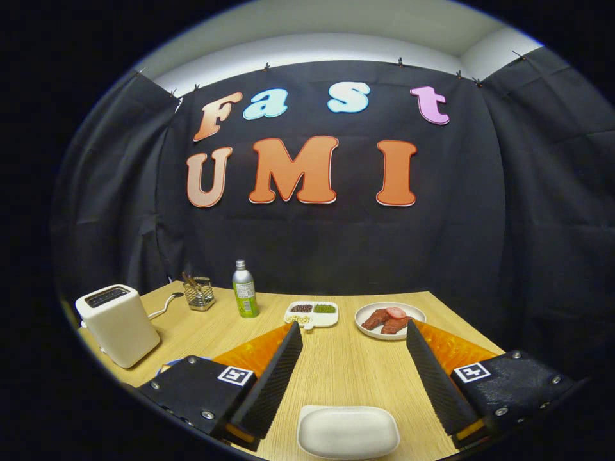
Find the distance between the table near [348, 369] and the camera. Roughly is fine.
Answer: Roughly 34 centimeters.
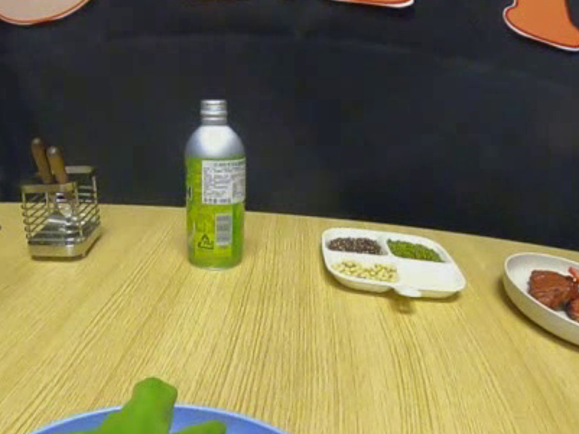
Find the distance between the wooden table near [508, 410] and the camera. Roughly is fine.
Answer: Roughly 32 centimeters.
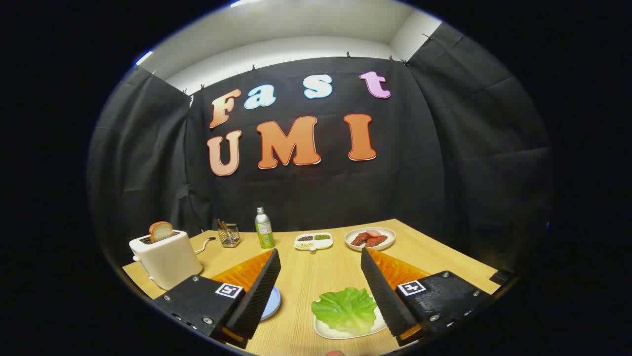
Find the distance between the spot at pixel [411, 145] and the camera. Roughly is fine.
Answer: Roughly 80 centimeters.
